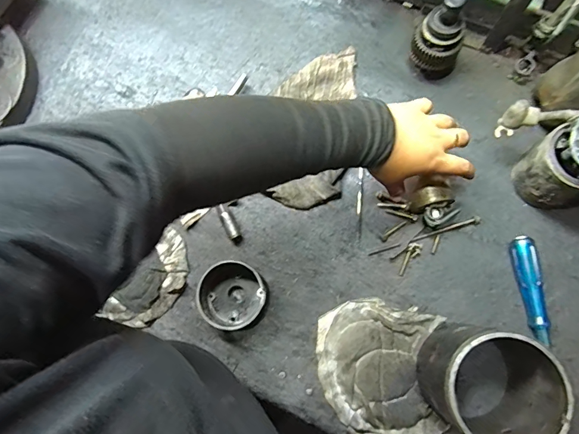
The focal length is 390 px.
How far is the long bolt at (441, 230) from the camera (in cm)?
49.4
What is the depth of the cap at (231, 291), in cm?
48.0
